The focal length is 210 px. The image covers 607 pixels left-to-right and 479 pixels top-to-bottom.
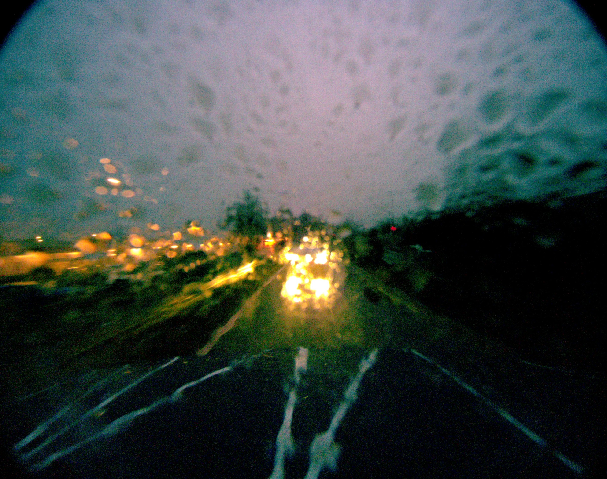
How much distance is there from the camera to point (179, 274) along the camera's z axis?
20.0 metres

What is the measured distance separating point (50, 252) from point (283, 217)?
102 feet

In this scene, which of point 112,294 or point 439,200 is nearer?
point 439,200

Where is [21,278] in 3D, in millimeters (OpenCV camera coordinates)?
(-33739, 4316, 25379)

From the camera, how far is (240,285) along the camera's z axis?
28.0ft

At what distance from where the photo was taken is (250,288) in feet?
26.7

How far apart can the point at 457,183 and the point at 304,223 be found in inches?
1572

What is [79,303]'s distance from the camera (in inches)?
467

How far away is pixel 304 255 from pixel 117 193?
14.7 metres

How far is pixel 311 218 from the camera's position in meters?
42.7

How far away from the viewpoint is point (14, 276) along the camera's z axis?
26.0 metres

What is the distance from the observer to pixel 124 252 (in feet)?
132

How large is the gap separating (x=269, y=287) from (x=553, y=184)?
7.34 metres

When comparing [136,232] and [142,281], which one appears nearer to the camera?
[142,281]

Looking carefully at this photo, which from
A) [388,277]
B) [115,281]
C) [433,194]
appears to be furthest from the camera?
[115,281]

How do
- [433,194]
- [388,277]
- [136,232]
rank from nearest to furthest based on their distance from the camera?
[433,194] → [388,277] → [136,232]

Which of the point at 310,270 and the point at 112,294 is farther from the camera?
the point at 112,294

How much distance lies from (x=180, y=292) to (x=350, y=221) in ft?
49.0

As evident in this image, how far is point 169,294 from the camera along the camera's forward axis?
15450 millimetres

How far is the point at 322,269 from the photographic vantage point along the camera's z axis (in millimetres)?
12143

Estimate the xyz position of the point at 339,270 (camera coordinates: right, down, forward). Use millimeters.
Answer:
(1929, 1548, 11712)

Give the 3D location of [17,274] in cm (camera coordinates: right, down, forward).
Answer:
(-3513, 405, 2610)

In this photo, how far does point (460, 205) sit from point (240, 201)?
18.6 metres
